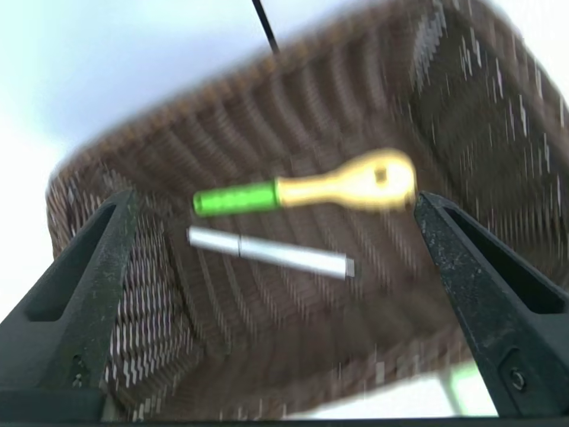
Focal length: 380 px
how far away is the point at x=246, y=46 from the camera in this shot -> It's roughly 14.2 in from the lens.
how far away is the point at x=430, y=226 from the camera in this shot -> It's roughly 4.7 in from the lens.
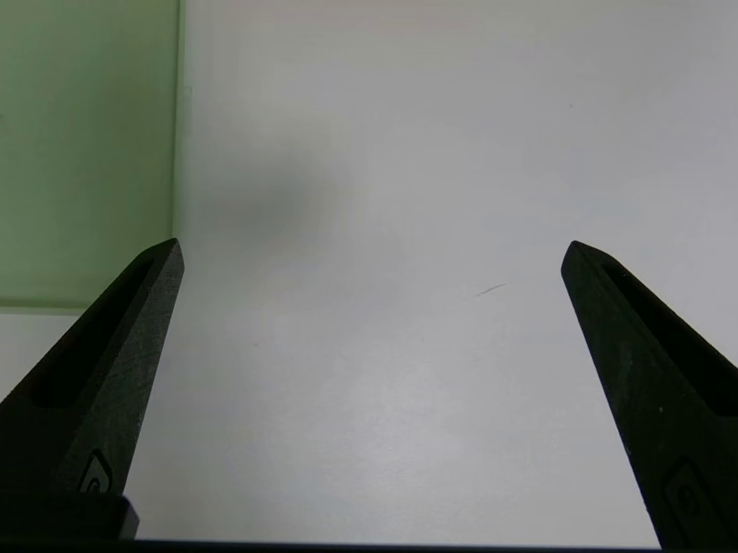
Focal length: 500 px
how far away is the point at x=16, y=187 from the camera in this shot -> It's roughly 11.1 in from the lens.
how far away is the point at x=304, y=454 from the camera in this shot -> It's roughly 12.2 in from the lens.
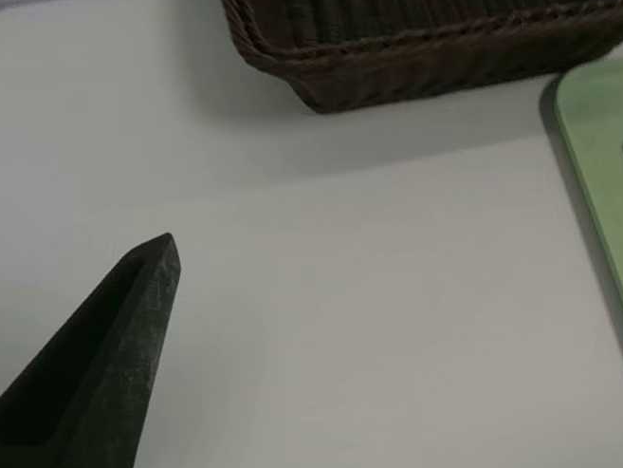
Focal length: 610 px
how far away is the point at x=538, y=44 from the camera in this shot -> It's roughly 15.0 in from the lens.
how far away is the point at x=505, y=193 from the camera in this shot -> It's roughly 16.1 in from the lens.
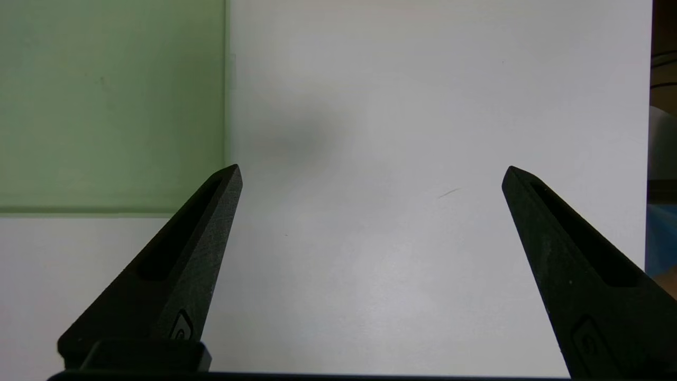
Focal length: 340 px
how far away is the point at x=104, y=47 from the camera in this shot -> It's roughly 11.4 in from the lens.
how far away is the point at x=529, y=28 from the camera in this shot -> It's roughly 12.8 in from the lens.
